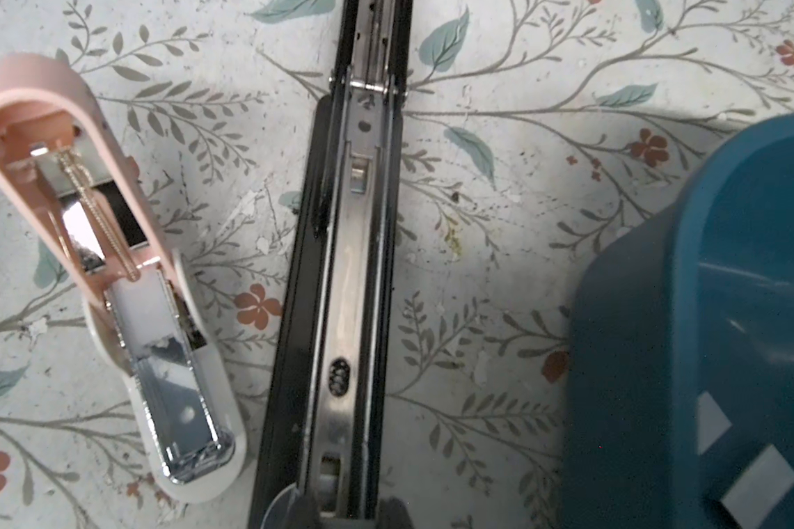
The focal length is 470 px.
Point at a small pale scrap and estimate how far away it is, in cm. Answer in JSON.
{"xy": [761, 486], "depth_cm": 15.0}
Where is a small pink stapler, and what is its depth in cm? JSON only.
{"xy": [42, 143], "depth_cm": 9.4}
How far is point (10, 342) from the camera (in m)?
0.143
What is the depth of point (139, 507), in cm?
13.6
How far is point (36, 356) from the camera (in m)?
0.143
